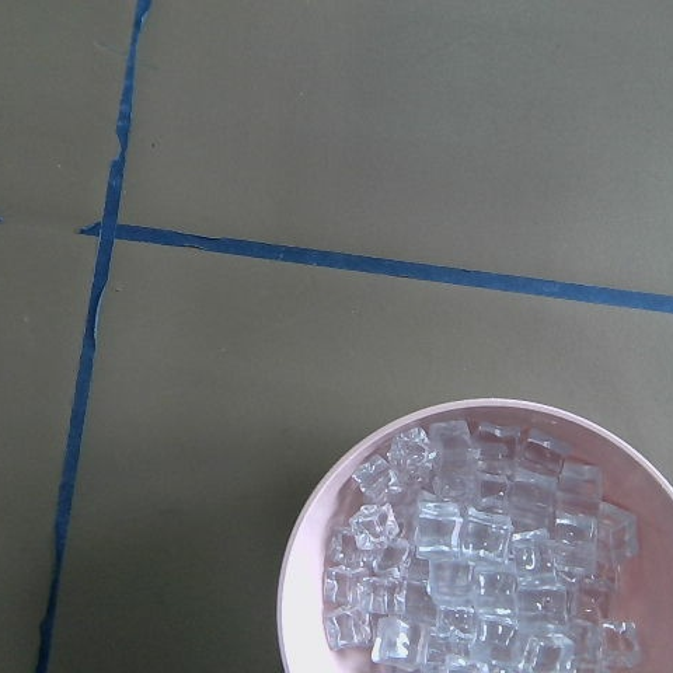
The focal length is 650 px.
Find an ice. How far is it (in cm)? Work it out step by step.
Position in the image: (398, 645)
Opposite edges: (374, 638), (425, 648)
Apparent span = √((425 - 374)² + (648 - 638)²) = 52 px
Real span ≈ 2.7 cm
Depth = focal length × real span / apparent span = 650 × 2.7 / 52 = 33.8 cm
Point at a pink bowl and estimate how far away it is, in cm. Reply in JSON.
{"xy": [669, 595], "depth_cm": 32.1}
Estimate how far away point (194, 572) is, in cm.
40.9
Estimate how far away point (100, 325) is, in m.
0.418
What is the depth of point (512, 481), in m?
0.345
